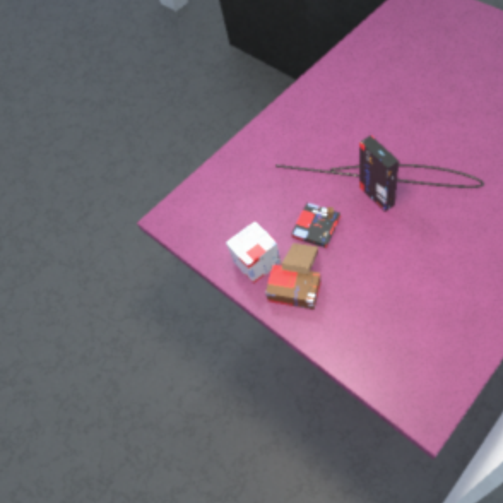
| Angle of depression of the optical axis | 58° |
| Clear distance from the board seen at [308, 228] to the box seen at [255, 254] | 6 cm |
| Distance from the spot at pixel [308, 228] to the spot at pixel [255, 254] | 15 cm |
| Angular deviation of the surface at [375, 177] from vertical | 0° |
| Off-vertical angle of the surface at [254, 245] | 89° |
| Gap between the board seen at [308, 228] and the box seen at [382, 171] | 8 cm |
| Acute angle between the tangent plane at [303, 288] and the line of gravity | 90° |
